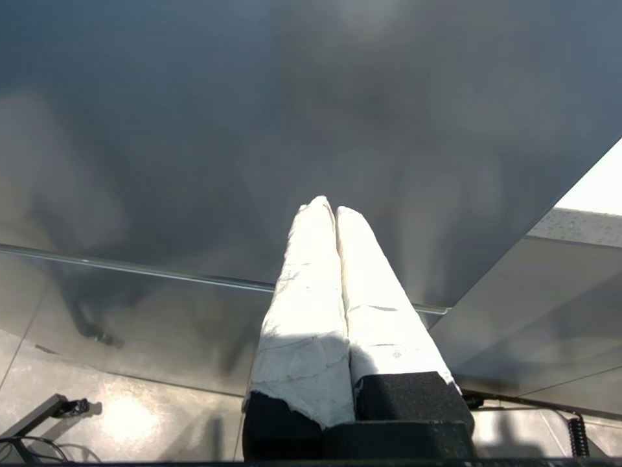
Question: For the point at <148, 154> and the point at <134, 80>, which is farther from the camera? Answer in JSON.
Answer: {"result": "point at <148, 154>"}

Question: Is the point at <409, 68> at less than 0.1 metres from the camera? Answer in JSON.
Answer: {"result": false}

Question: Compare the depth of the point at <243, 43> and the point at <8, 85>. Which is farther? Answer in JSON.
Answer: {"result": "point at <8, 85>"}

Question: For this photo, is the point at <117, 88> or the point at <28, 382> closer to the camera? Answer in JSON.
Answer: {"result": "point at <117, 88>"}

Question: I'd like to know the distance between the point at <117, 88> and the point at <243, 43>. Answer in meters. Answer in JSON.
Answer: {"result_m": 0.07}

